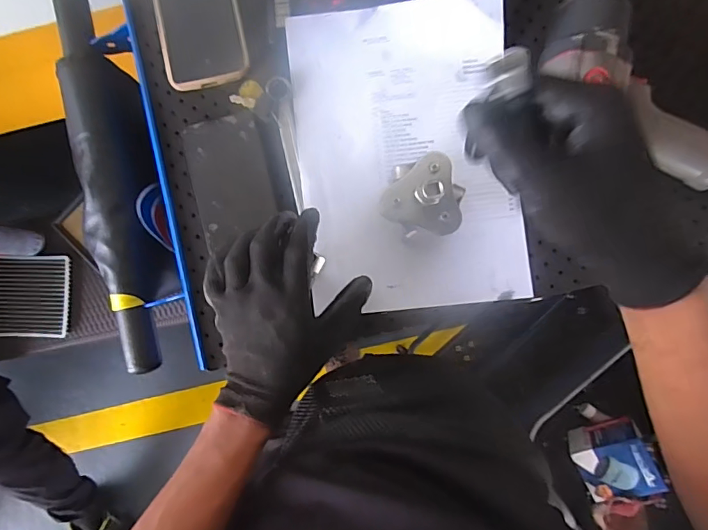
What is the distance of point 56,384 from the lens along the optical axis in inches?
52.69

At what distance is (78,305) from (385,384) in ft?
2.637

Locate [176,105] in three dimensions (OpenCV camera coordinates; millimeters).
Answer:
(-182, -163, 466)

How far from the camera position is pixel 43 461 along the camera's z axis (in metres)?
1.021

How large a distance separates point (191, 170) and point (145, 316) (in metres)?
0.166

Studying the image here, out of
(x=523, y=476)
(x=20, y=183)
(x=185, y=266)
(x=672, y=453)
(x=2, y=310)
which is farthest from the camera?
(x=20, y=183)

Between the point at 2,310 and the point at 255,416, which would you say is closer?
the point at 255,416

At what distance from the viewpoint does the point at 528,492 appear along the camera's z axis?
0.371 m

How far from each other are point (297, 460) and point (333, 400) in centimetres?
6.9

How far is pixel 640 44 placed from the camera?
517mm

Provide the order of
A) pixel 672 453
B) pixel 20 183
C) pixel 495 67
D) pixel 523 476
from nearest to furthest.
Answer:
pixel 495 67 < pixel 672 453 < pixel 523 476 < pixel 20 183

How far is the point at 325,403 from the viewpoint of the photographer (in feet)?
1.461

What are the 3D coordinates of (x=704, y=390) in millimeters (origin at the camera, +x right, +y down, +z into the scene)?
(207, 75, 308)

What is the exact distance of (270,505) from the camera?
1.215 ft

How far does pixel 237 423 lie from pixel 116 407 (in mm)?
1155

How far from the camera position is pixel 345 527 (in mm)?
314

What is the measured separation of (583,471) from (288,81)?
628mm

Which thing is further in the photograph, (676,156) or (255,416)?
(676,156)

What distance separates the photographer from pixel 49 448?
3.475 feet

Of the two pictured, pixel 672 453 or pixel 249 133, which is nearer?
pixel 672 453

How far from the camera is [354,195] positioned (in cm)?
46.9

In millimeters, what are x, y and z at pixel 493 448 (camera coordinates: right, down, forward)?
(112, 151, 402)

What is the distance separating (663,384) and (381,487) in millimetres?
200
